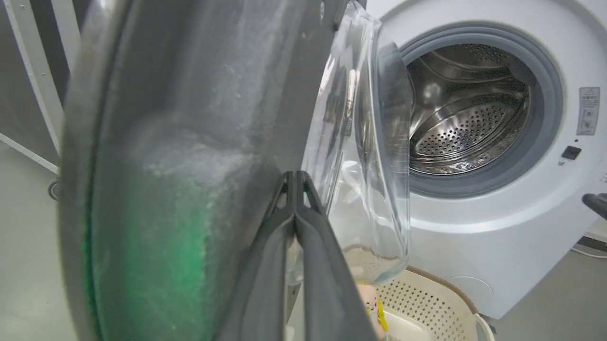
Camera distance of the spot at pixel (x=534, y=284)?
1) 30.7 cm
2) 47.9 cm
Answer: 2
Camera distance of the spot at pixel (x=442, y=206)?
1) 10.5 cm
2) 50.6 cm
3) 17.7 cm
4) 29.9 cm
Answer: 2
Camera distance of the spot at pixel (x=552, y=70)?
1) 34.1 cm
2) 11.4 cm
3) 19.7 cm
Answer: 1
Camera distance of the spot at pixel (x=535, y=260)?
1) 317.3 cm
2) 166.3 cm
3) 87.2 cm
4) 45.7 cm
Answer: 4
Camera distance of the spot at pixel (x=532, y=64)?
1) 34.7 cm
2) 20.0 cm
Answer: 1
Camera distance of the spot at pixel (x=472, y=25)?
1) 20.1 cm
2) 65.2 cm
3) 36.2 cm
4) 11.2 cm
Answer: 3
